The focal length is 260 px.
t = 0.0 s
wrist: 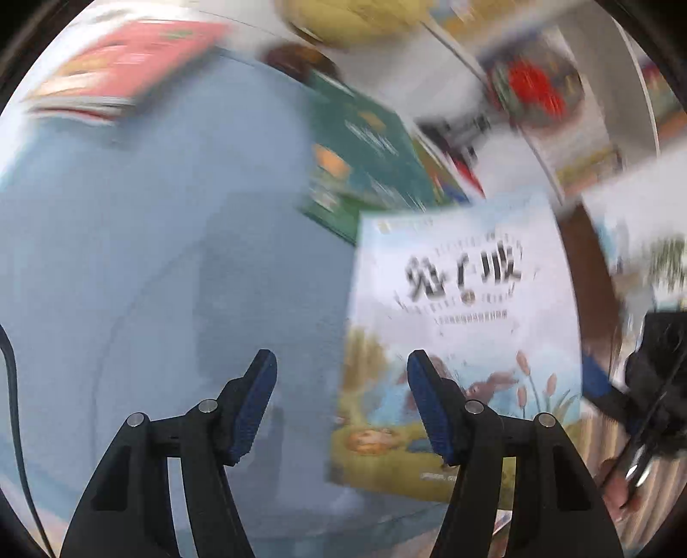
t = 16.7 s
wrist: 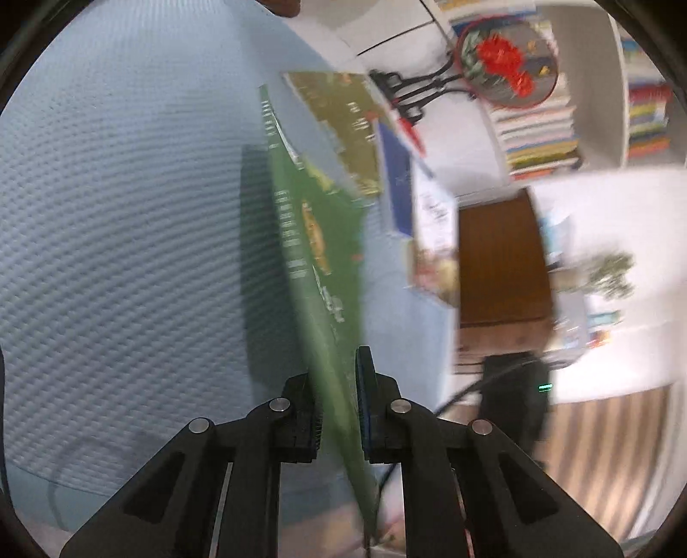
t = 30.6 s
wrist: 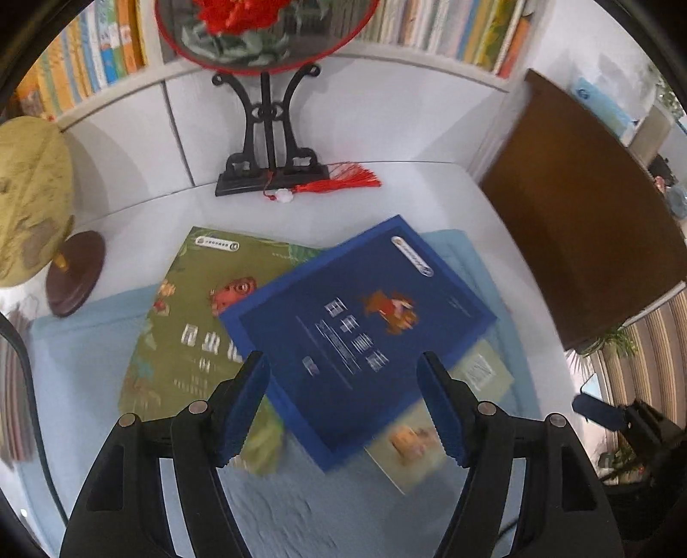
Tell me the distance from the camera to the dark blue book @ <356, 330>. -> Somewhere near 22.6 centimetres.
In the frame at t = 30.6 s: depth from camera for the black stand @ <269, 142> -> Roughly 27.4 centimetres from the viewpoint.
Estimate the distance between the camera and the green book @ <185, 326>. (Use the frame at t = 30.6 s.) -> I'd say 21.7 centimetres.
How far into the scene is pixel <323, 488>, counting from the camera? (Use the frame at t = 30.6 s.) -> 17.1 centimetres.
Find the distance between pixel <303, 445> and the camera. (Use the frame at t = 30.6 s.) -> I'd say 17.9 centimetres.
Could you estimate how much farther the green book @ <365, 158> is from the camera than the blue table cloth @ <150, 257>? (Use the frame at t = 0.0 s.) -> About 12.6 centimetres further away.
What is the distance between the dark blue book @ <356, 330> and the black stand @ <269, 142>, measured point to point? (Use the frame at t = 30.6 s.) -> Roughly 23.7 centimetres in a straight line.
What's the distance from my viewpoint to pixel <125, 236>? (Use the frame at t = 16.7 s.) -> Close to 9.3 centimetres.
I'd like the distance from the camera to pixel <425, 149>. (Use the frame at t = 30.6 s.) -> Roughly 37.1 centimetres.
